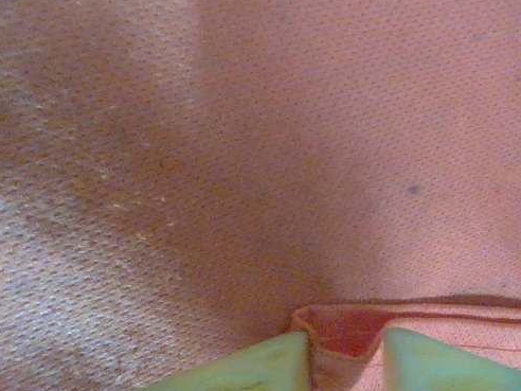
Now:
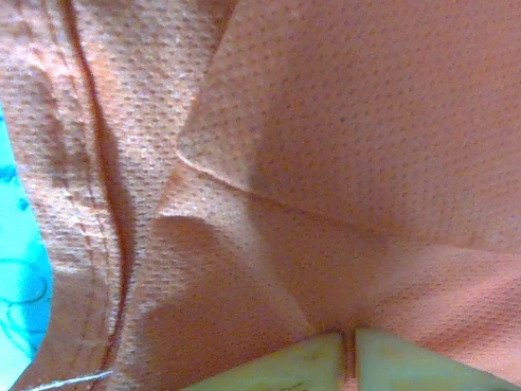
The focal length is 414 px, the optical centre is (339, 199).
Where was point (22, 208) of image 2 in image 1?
out of view
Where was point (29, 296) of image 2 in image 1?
out of view
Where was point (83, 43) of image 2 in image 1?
out of view
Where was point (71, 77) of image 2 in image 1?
out of view
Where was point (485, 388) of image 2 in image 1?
on the gripper
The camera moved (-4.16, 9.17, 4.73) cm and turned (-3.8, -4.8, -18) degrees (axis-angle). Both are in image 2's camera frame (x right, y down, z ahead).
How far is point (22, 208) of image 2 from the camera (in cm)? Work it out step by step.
Same point in image 1: out of view, so can't triangulate
Estimated depth ~ 7.2 cm
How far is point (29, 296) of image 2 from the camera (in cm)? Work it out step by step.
Same point in image 1: out of view, so can't triangulate
Estimated depth ~ 7.9 cm
